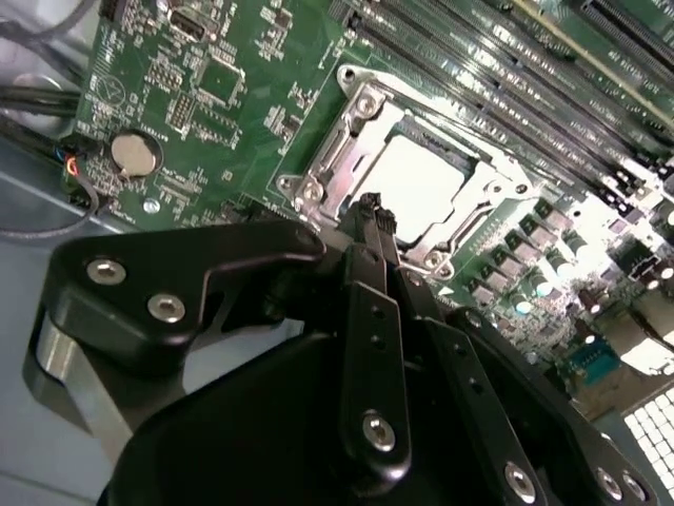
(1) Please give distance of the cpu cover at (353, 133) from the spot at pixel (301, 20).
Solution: 0.048 meters
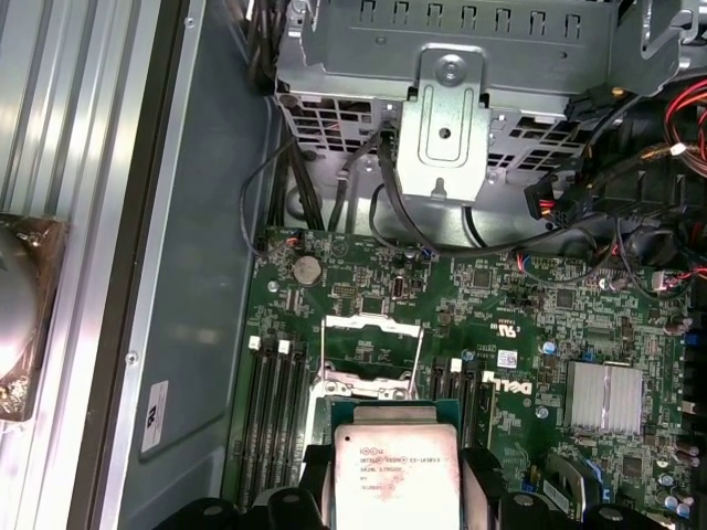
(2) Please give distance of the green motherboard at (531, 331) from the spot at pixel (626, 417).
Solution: 0.079 meters
